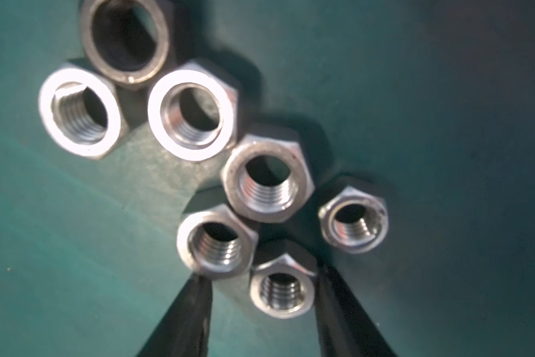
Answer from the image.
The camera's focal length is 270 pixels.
A grasp on the silver nut at (284, 272) requires a jaw opening of about 0.8 inches.
